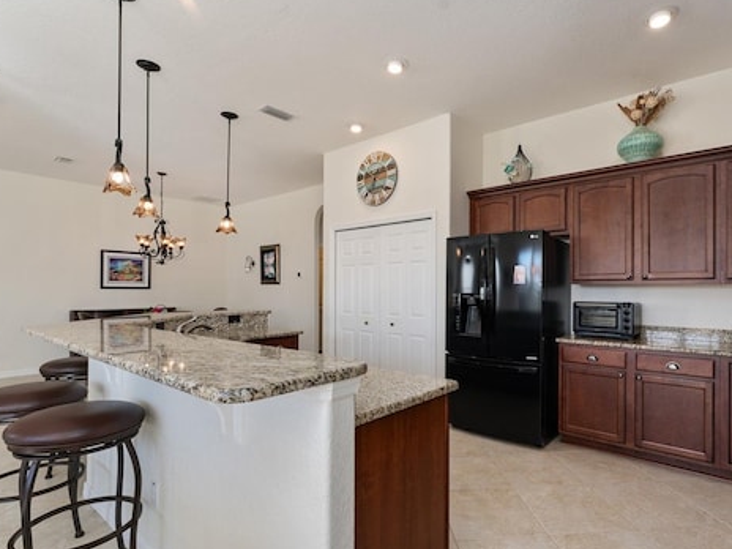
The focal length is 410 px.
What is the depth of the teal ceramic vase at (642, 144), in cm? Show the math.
Edge pixels: (616, 145), (663, 145)
Physical size ~ 36.9 cm
Size in pixels = 663 - 616 = 47 px
Depth = focal length * physical size / size in pixels = 410 * 36.9 / 47 = 321.9 cm
